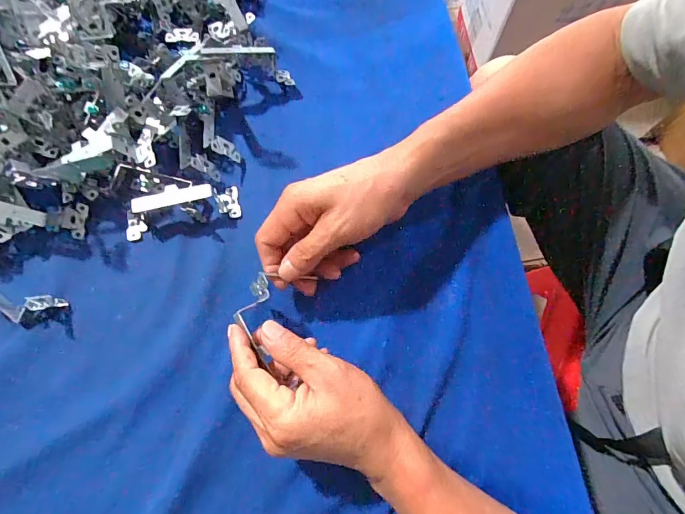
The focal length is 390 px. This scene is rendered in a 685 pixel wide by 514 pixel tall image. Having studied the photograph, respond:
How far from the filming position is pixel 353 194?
284mm

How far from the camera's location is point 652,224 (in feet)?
1.289

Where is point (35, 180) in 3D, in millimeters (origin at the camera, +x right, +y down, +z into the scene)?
(-243, -60, 306)

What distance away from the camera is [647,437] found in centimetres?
34.8

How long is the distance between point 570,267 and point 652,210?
0.095 m

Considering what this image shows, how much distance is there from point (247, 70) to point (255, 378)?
0.318 m

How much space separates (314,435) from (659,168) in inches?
16.14

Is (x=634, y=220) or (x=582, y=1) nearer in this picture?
(x=634, y=220)

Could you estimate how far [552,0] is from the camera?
0.841 metres

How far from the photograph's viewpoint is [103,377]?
0.322 meters

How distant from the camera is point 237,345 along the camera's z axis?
0.279m

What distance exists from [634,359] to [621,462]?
4.30 inches

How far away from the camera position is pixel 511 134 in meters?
0.328

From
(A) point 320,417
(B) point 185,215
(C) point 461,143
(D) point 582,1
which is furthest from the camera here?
(D) point 582,1

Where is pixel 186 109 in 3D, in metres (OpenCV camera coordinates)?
(-0.142, -0.134, 0.351)

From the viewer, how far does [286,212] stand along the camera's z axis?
0.291 m

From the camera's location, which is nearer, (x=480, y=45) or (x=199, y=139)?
(x=199, y=139)

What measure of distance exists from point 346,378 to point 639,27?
1.123 ft

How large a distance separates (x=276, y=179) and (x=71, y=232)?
19.4 cm

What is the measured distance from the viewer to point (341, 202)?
0.283 meters

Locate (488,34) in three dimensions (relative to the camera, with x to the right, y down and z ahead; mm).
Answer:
(382, -582, 1014)

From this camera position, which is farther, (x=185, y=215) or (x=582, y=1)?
(x=582, y=1)

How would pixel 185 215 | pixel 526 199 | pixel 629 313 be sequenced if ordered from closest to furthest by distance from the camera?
pixel 185 215
pixel 629 313
pixel 526 199
